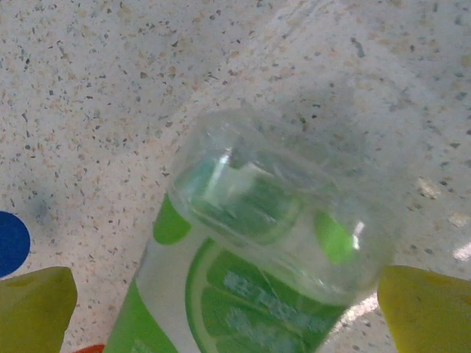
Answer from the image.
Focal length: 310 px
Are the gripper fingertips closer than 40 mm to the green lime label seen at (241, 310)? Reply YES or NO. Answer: YES.
